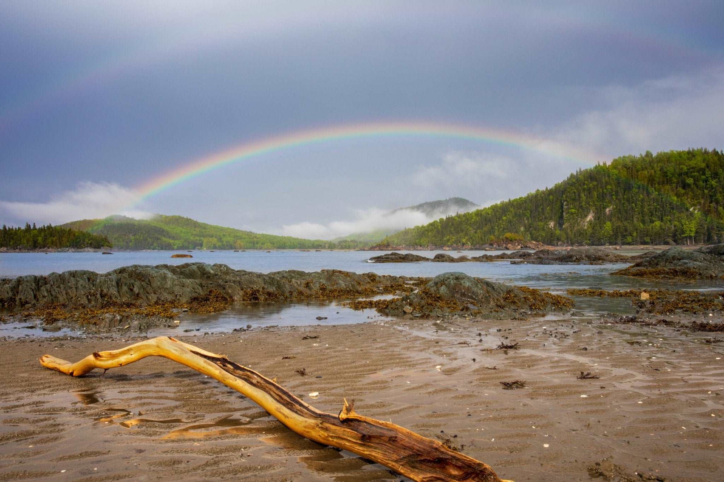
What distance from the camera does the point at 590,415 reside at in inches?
208

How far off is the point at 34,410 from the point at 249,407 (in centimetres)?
290

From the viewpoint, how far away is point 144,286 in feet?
66.7

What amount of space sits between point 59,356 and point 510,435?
9.47 metres

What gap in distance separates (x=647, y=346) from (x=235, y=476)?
30.5 ft

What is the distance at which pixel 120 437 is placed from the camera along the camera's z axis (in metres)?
4.69

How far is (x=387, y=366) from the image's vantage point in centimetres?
802

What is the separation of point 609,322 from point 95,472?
13.5m

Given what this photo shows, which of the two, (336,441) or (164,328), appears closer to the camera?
(336,441)

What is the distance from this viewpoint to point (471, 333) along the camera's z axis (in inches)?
450

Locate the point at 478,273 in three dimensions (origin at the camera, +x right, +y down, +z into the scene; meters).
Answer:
(12.58, 3.51, 43.53)

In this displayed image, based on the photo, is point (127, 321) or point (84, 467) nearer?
point (84, 467)

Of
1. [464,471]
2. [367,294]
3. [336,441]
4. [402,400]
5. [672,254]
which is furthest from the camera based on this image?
[672,254]

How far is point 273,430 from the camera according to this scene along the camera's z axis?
194 inches

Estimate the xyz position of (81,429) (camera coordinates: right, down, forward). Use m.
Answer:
(-3.40, 2.29, 4.89)

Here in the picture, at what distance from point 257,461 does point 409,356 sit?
510 cm

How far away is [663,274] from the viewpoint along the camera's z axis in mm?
31656

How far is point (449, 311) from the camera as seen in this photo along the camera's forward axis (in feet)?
49.9

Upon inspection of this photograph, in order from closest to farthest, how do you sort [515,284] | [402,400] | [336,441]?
1. [336,441]
2. [402,400]
3. [515,284]

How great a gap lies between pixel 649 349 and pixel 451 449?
732 cm

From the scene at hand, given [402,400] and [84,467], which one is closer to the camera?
[84,467]

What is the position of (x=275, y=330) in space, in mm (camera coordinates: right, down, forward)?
(-2742, 2839, 12773)

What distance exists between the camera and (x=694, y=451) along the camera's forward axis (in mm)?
4273
